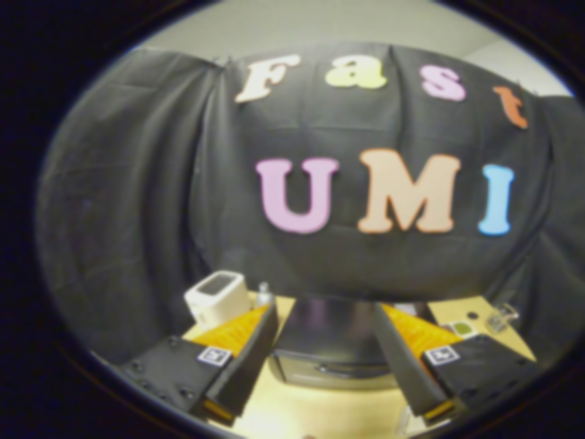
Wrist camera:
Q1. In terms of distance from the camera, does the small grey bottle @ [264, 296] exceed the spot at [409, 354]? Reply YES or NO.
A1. YES.

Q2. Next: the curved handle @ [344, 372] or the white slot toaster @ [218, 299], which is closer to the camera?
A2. That's the curved handle.

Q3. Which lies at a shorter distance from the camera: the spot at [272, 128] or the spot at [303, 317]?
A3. That's the spot at [303, 317].

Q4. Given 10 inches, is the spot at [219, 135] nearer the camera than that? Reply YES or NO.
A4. NO.

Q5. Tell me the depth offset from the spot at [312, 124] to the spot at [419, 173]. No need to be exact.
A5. Just about -4 inches.

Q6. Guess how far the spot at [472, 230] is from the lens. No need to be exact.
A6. It's about 20 inches away.

